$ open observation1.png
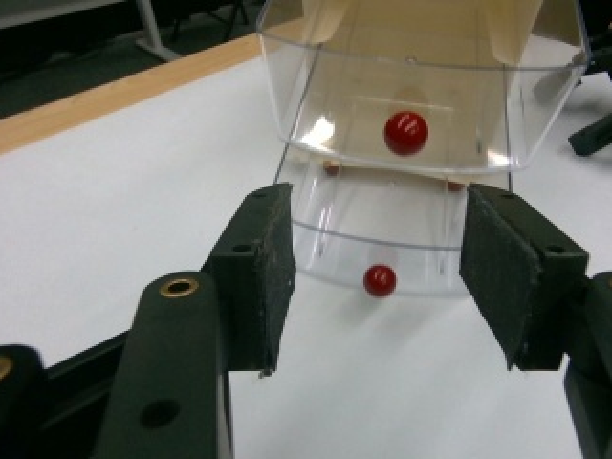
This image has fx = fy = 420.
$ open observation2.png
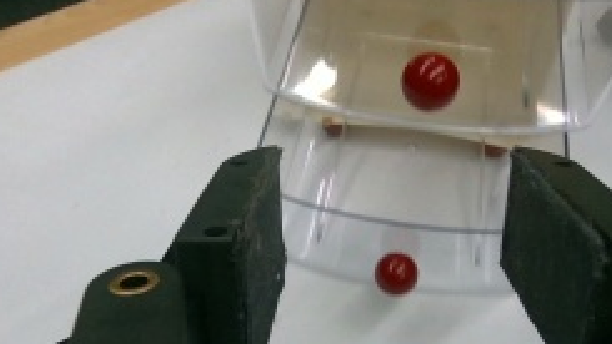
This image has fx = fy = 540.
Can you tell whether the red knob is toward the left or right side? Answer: Right
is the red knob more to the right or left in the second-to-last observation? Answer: Right
